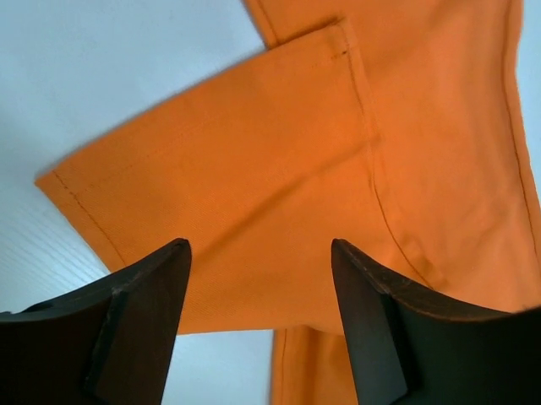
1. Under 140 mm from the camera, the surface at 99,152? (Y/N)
N
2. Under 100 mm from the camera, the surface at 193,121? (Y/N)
N
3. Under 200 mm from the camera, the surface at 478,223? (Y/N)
N
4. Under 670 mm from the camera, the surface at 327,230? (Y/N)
Y
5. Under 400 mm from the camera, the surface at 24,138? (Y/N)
Y
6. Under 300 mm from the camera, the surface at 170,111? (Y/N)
Y
